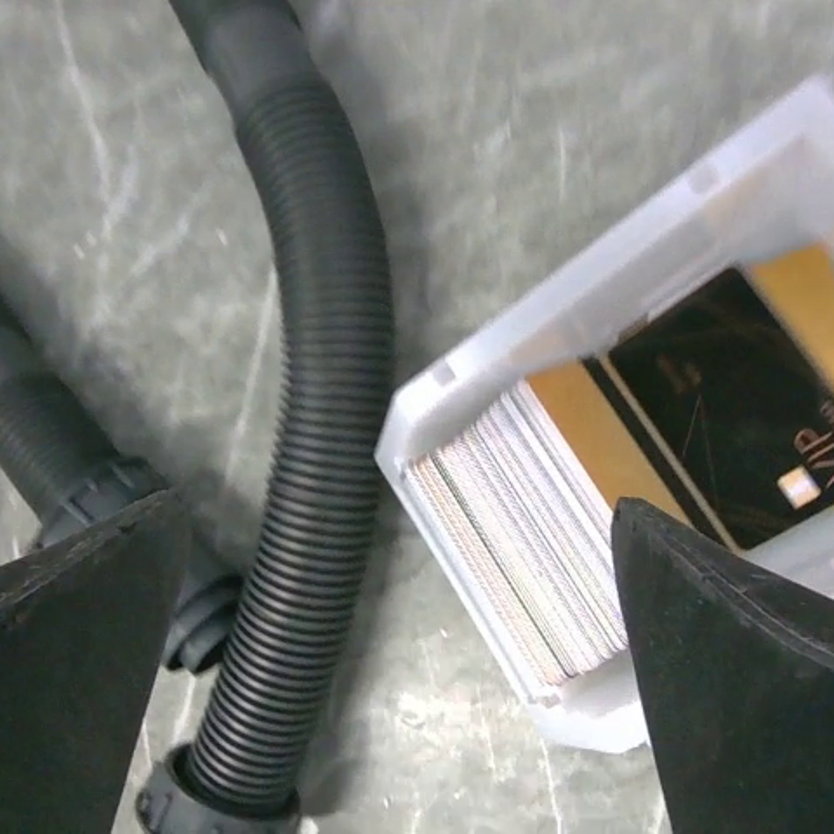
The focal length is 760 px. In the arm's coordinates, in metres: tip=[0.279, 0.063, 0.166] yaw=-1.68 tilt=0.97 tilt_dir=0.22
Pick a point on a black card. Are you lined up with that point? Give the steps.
Black card: pixel (716, 383)
Where the gripper would land, going straight down: (542, 480)
Gap right in the picture ≈ 0.049 m
Gap up in the picture ≈ 0.033 m
Picture right, in the arm's axes = (cos(yaw), sin(yaw)) = (cos(-1.68), sin(-1.68)) = (-0.109, -0.994)
Picture up, in the arm's axes = (-sin(yaw), cos(yaw)) = (0.994, -0.109)
Move = gap right × picture right + gap up × picture up = 0.049 × (-0.109, -0.994) + 0.033 × (0.994, -0.109) = (0.027, -0.052) m
Goal = tip + move = (0.279, 0.063) + (0.027, -0.052) = (0.306, 0.011) m
Distance to move = √(0.027² + (-0.052)²) = 0.059 m
Lined up (within 0.02 m)? 0.059 ≥ 0.02, so no
